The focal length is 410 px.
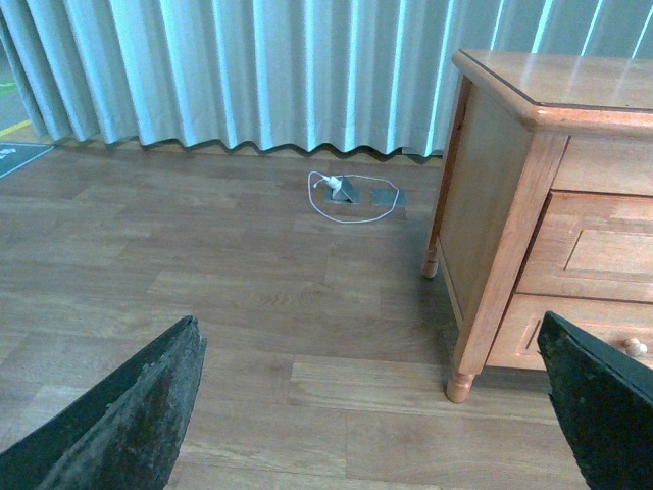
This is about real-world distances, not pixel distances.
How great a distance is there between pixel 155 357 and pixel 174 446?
0.85 inches

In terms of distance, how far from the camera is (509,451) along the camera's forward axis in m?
0.639

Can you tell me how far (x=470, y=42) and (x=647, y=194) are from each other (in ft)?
3.894

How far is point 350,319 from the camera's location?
35.09 inches

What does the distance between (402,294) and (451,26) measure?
102.0 centimetres

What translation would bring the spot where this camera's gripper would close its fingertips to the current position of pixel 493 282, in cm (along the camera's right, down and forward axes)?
(21.3, 2.4, 44.2)

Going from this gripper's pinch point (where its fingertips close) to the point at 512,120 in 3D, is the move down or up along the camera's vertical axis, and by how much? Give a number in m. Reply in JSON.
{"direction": "up", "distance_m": 0.174}

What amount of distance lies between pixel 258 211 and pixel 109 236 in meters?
0.427

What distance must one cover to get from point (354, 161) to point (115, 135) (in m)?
0.989

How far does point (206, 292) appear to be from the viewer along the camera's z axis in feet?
3.122

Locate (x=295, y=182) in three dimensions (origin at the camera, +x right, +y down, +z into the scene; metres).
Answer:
(-0.111, -0.246, 1.467)

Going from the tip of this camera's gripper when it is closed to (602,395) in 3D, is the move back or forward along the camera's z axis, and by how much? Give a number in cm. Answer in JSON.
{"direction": "back", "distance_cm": 2.4}

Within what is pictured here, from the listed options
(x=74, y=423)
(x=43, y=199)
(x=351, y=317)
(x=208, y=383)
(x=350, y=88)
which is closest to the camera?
(x=74, y=423)

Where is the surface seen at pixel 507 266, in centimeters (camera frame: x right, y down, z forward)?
(23.5, 2.1, 52.6)

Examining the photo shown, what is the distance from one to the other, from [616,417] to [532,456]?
0.684m

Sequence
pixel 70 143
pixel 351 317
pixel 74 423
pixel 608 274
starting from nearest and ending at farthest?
pixel 74 423
pixel 608 274
pixel 351 317
pixel 70 143

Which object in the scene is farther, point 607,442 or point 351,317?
point 351,317

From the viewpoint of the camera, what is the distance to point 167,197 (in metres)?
1.338

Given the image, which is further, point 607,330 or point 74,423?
point 607,330

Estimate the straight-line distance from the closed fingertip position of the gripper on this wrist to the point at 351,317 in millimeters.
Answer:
804

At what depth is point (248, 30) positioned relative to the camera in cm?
142.6

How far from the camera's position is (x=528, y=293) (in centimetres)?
54.8

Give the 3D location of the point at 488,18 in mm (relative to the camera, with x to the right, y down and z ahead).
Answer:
(553, -790, 1375)

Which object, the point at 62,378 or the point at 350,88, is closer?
the point at 62,378

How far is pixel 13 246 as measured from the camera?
1.076 m

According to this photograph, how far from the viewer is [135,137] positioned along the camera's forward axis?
1.694 metres

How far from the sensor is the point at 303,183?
1.470m
